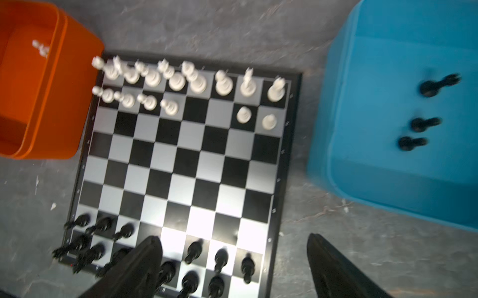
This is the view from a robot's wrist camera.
If the gripper shifted slightly right, as seen from its camera, would its distance to the black pawn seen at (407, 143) become larger or smaller?
Smaller
A puck slides from the orange tray seen at (45, 86) horizontally toward the right border of the image. Will it go over the image's central vertical line?
Yes
